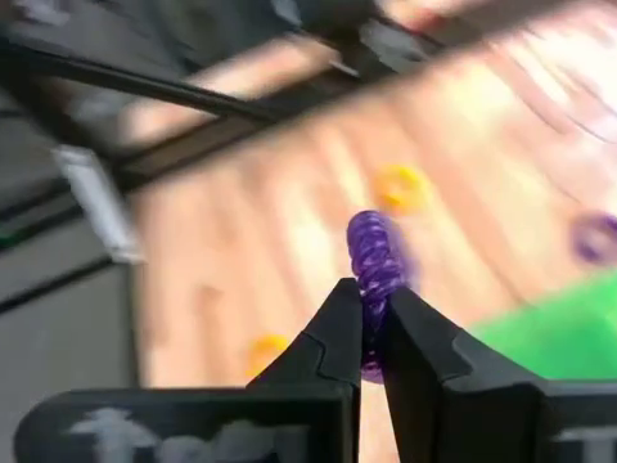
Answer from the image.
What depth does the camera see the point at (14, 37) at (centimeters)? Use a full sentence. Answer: The point at (14, 37) is at a depth of 41.7 cm.
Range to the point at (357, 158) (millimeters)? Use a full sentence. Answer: Relative to the camera, the point at (357, 158) sits at a depth of 518 mm.
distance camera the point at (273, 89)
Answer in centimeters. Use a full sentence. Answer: The camera sees the point at (273, 89) at a depth of 60.3 cm.
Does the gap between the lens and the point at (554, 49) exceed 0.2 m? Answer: yes
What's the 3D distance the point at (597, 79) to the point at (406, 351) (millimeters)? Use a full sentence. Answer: Measured in 3D, the distance from the point at (597, 79) to the point at (406, 351) is 554 mm.
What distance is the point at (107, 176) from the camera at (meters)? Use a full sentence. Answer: Seen from the camera, the point at (107, 176) lies at a depth of 0.557 m.
